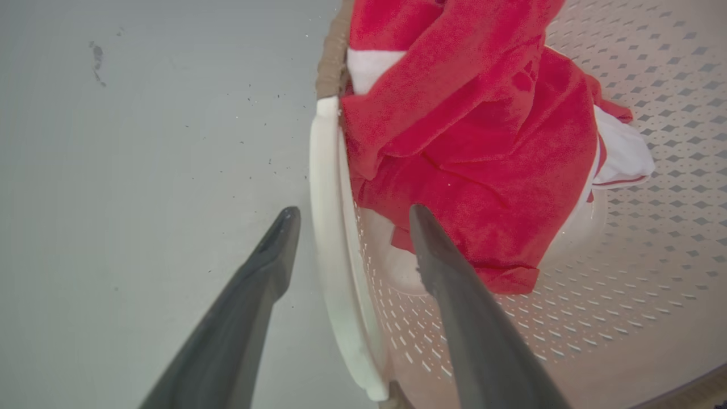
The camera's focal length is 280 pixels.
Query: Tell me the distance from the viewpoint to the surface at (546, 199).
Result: 9.1 inches
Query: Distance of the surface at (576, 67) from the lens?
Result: 8.4 inches
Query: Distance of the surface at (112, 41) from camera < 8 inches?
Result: no
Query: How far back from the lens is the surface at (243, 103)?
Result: 10.9 inches
